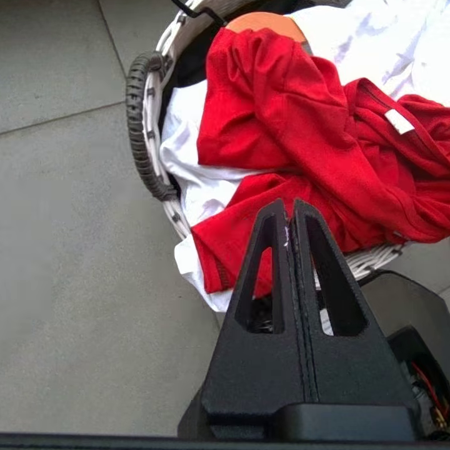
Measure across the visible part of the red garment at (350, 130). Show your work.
Actual size ~ 25.7 cm
Edge pixels: (202, 164), (449, 108)
Size in the image = sqrt((449 - 202)**2 + (164 - 108)**2) = 253 px
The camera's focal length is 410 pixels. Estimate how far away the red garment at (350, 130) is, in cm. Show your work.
Depth = focal length * actual size / size in the image = 410 * 25.7 / 253 = 41.6 cm
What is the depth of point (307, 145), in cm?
37.4
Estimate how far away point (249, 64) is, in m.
0.363
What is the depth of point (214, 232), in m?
0.370
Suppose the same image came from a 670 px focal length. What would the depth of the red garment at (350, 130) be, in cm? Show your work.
Depth = focal length * actual size / size in the image = 670 * 25.7 / 253 = 68.1 cm
